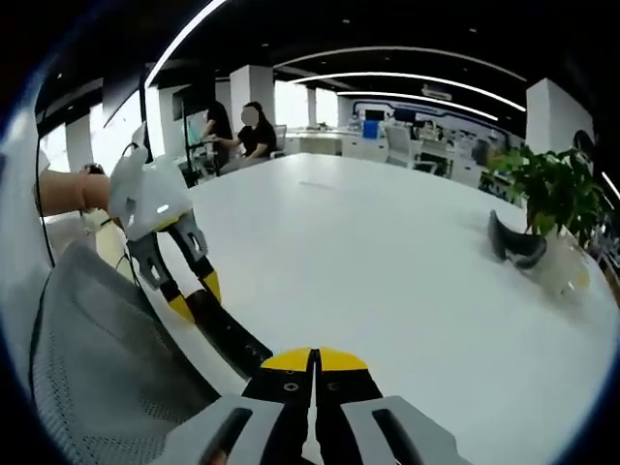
Q1. closer one? the point at column 223, row 156 / the point at column 415, row 105
A1. The point at column 223, row 156

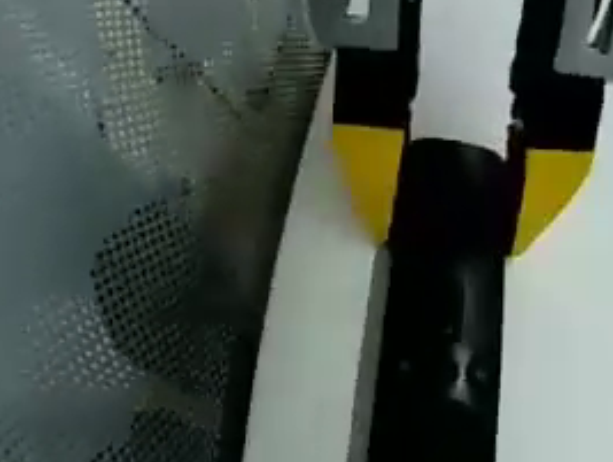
Q2. closer one? the point at column 345, row 134 / the point at column 290, row 240
A2. The point at column 345, row 134

